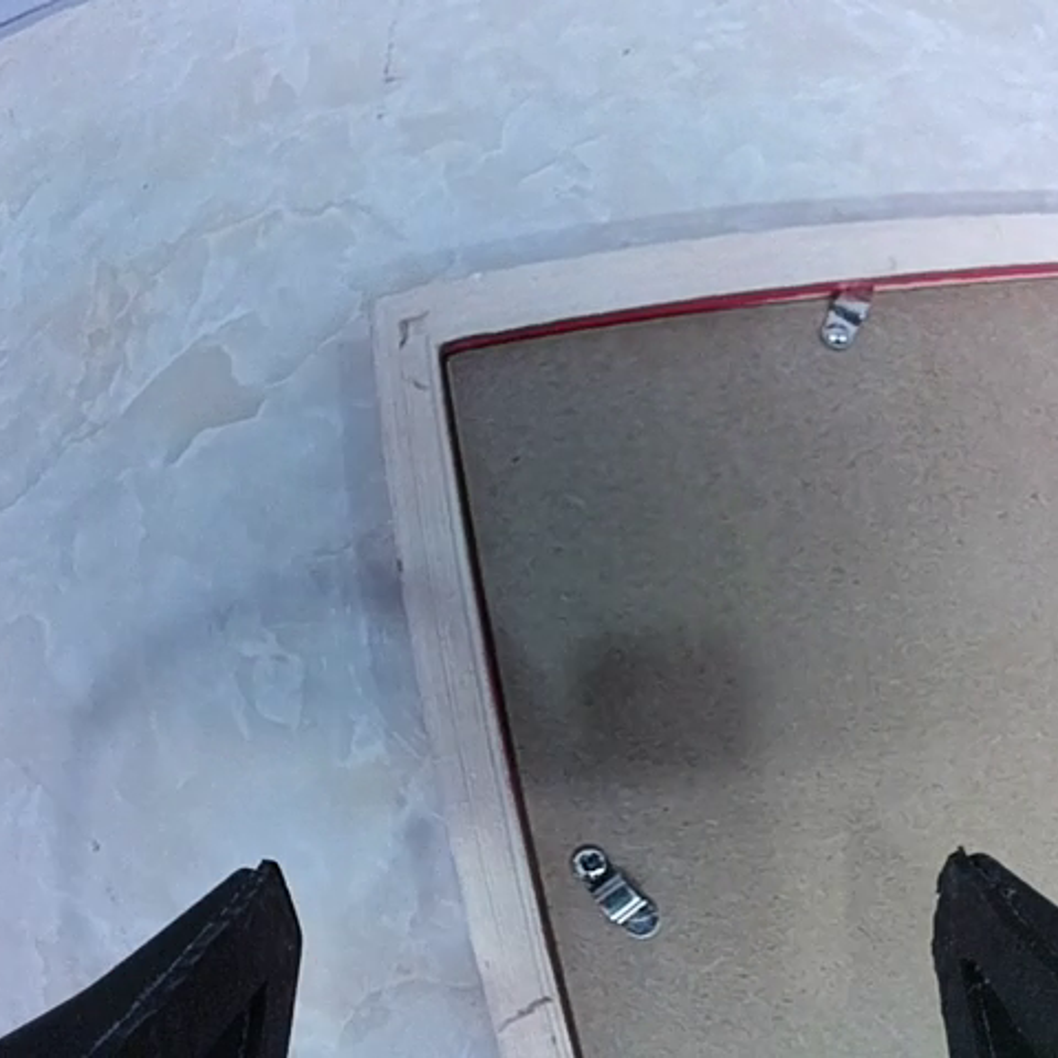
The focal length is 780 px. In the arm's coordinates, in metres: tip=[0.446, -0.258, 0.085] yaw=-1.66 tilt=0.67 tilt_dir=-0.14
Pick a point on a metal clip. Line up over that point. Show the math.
Metal clip: at (622, 902)
Going straight down, the gripper lands at: (598, 834)
Offset right in the image ≈ 0.004 m
Offset up in the image ≈ -0.016 m
Image right, in the arm's axes = (cos(yaw), sin(yaw)) = (cos(-1.66), sin(-1.66)) = (-0.089, -0.996)
Image up, in the arm's axes = (-sin(yaw), cos(yaw)) = (0.996, -0.089)
Move = offset right * image right + offset up * image up = 0.004 * (-0.089, -0.996) + (-0.016) * (0.996, -0.089) = (-0.016, -0.003) m
Goal = tip + move = (0.446, -0.258) + (-0.016, -0.003) = (0.430, -0.261) m
Distance to move = sqrt((-0.016)^2 + (-0.003)^2) = 0.016 m
Lined up to begin with (within 0.02 m)? 0.016 < 0.02, so yes
